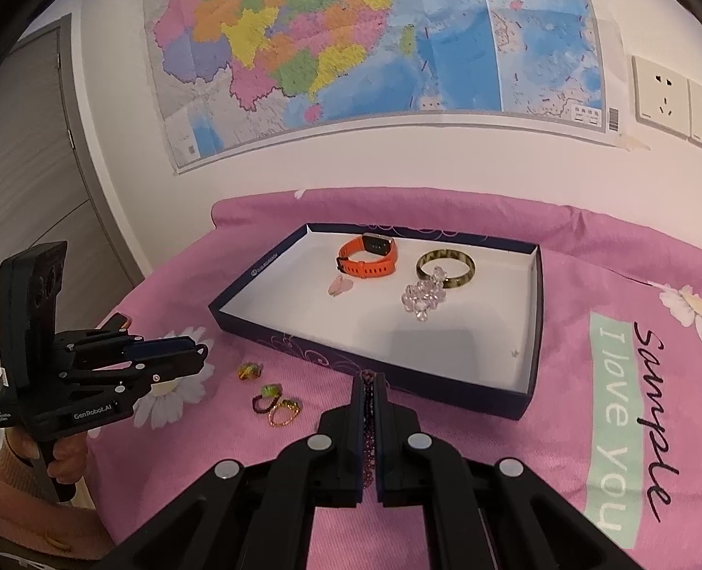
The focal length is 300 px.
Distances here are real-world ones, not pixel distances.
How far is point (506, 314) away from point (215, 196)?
68.5 centimetres

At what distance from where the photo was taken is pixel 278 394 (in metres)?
0.212

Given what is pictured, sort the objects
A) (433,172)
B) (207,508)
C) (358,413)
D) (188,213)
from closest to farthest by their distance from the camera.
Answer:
1. (207,508)
2. (358,413)
3. (433,172)
4. (188,213)

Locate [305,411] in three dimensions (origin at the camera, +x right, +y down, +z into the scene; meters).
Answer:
(-0.034, 0.092, 0.198)

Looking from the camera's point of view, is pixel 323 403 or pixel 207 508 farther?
pixel 323 403

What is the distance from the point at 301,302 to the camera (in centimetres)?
30.3

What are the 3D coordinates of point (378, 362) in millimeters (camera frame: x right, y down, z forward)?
(18, 51, 186)

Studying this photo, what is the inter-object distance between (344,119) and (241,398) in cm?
39.3

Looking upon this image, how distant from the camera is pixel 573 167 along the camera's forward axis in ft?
0.873

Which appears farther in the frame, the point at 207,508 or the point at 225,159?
the point at 225,159

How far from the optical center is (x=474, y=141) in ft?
1.062

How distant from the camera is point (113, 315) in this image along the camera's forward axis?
379mm

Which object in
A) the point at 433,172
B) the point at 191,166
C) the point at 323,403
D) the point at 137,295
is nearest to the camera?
the point at 323,403

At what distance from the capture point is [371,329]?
0.251 meters

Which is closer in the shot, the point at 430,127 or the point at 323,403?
the point at 323,403

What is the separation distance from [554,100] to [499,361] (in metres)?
0.310

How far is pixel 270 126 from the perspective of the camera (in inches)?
18.21

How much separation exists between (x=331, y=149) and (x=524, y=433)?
449 millimetres

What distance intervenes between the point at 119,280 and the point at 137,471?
54.66 inches

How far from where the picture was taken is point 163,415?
21.4 cm

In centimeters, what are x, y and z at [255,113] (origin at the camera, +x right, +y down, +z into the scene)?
(-17.8, -32.0, 45.9)

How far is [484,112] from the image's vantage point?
293 mm

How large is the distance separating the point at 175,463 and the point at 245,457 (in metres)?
0.067
